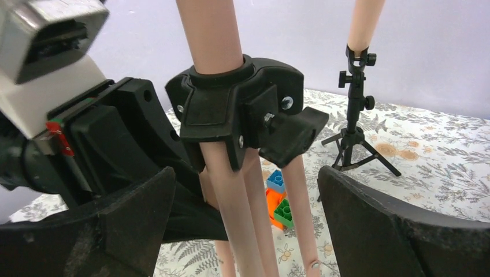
Between saying the black stand post at (351,135) is on the photo's right and saying it is on the photo's left, which is accurate, the first or the second?
A) the second
B) the first
B
Ignoring the half of the frame that the black stand post at (351,135) is missing from, which half remains to look at, left or right?
A) left
B) right
B
